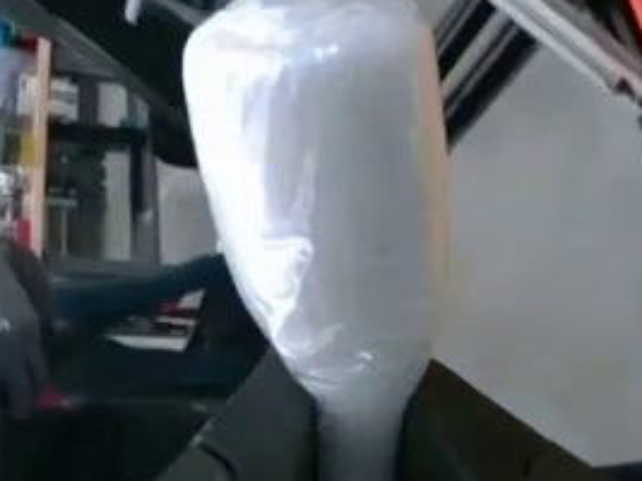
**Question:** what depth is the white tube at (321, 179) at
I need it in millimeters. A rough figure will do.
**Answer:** 83

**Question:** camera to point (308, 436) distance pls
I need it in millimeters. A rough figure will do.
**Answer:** 78

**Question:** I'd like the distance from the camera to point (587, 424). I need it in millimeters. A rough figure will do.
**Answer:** 1580

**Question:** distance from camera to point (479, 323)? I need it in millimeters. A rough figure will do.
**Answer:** 1949

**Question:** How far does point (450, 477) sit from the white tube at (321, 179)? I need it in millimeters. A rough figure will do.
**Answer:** 33

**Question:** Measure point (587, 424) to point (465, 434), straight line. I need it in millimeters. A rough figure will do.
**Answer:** 1626

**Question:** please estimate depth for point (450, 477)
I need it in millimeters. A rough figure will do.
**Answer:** 75

